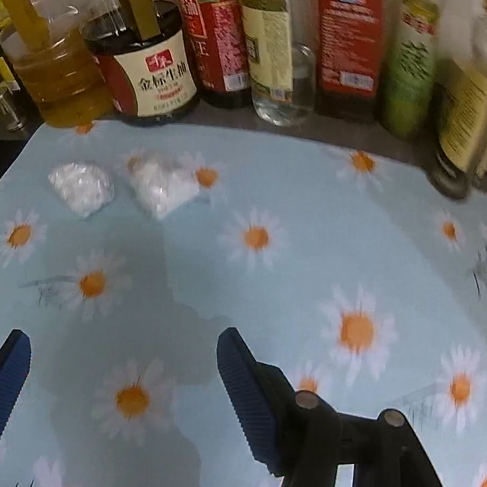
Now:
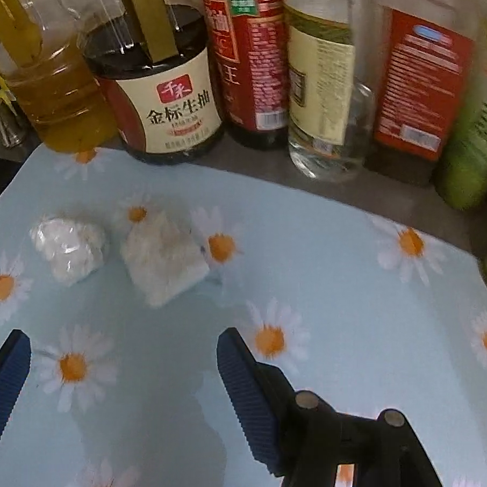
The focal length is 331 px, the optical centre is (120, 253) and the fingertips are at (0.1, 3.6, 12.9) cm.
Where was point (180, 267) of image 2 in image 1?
[178, 184]
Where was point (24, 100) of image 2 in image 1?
[32, 82]
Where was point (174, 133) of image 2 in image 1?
[160, 97]
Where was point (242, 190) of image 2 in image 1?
[219, 138]
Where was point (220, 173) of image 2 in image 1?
[199, 127]
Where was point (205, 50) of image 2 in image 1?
[180, 31]
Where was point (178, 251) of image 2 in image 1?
[175, 172]
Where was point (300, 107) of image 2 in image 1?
[255, 64]
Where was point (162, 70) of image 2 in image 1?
[149, 46]
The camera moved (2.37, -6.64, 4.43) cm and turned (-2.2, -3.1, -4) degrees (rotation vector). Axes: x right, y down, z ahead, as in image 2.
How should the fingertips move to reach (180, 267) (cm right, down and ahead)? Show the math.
Same point in image 1: (178, 184)
Lens distortion: small
Corrected for the turn = (178, 184) rotated by (2.2, 3.1, 4) degrees = (202, 175)
Disparity in y = 175 - 267 = -92 px
Pixels from centre = 175 - 253 = -78 px
Depth = (focal length · move down - pixels from centre · move ahead) / disparity = (331 · (-6.64) - (-78) · 4.43) / (-92) = (-2197.84 - (-345.54)) / (-92) = -1852.3 / (-92) = 20.1 cm
Right of the camera = (x - centre x) · depth / focal length = (180 - 120) · 20.1 / 331 = 3.6 cm
Down from the camera = (y - centre y) · depth / focal length = (267 - 253) · 20.1 / 331 = 0.9 cm
Offset = (right, down, depth) - fingertips = (3.6, 0.9, 20.1) - (0.1, 3.6, 12.9) = (3.5, -2.7, 7.2) cm
Would the fingertips close on that exact spot? no
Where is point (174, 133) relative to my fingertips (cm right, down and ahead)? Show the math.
Same point in image 1: (160, 97)
Lens distortion: too large to triangulate
Depth ≈ 24.6 cm
Right of the camera ≈ 4.3 cm
Down from the camera ≈ -9.4 cm
Offset = (right, down, depth) - fingertips = (4.3, -9.4, 24.6) - (0.1, 3.6, 12.9) = (4.2, -13.0, 11.7) cm
Would the fingertips close on that exact spot? no
